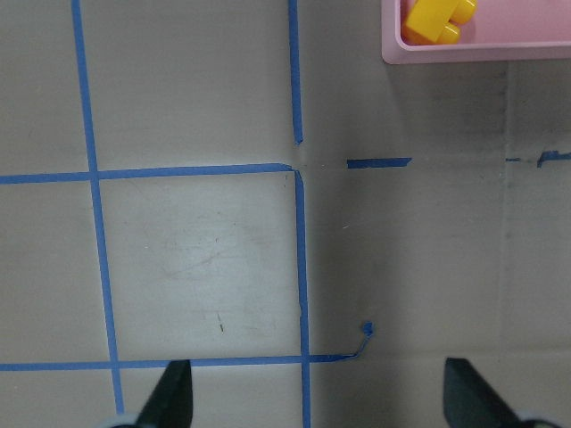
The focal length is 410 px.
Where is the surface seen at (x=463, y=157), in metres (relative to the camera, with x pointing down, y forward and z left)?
(-0.067, 0.476, -0.202)

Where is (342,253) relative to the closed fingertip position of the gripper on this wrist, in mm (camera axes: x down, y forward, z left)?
(-12, 335, -53)

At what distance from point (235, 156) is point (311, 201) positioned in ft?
0.338

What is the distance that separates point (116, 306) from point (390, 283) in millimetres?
336

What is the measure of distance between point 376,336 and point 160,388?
1.395ft

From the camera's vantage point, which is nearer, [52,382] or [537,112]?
[537,112]

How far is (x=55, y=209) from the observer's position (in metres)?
0.492

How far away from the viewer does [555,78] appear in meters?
0.461

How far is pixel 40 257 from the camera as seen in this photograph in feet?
1.645

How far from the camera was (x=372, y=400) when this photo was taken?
52.3cm

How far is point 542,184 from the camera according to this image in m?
0.479

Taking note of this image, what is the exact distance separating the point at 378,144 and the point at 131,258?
32.3 cm

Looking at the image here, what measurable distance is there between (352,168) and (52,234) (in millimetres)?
367

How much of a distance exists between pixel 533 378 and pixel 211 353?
15.90 inches

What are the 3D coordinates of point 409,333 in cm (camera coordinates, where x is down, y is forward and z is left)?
(14.6, 50.9, -15.0)

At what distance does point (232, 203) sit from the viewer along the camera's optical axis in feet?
1.602

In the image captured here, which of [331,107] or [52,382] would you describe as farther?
[52,382]

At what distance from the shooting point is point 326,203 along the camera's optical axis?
1.596 feet

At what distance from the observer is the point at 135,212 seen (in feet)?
1.612

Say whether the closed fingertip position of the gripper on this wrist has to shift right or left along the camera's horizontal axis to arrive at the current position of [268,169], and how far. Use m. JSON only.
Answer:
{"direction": "left", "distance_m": 0.034}

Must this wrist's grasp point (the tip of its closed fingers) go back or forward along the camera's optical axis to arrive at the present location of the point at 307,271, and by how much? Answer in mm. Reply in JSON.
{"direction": "forward", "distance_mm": 339}

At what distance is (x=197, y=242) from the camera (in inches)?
19.53

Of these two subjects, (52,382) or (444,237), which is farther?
(52,382)

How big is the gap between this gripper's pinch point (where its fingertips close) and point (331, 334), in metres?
0.364

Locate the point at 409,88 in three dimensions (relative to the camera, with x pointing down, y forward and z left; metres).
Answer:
(-0.143, 0.465, -0.136)
